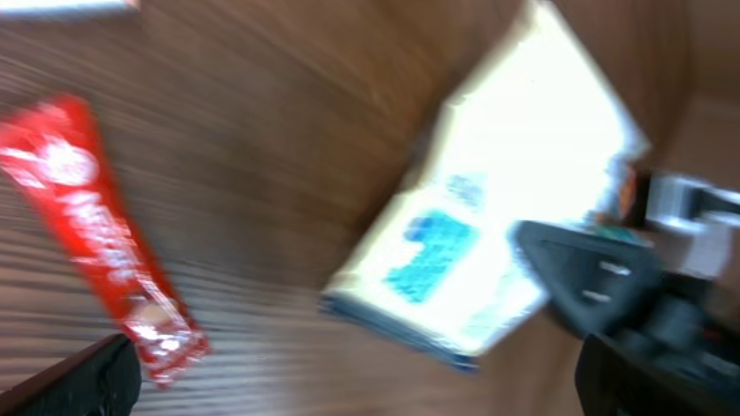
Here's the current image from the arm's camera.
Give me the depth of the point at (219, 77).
20.1 centimeters

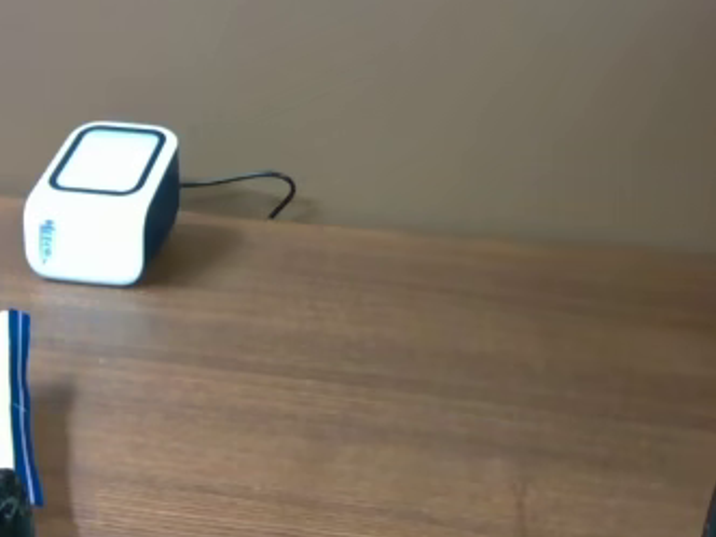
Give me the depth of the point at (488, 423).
39.8 centimeters

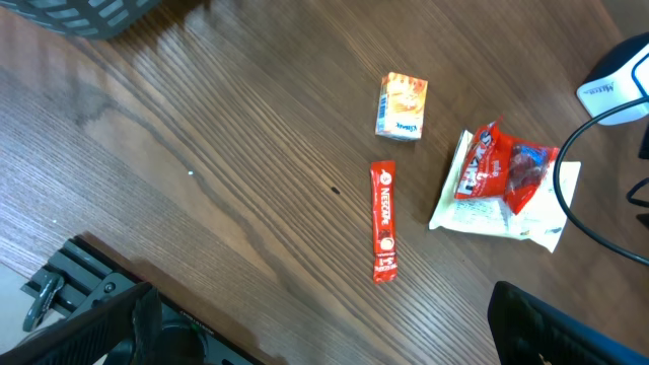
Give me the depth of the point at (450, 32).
44.4 centimeters

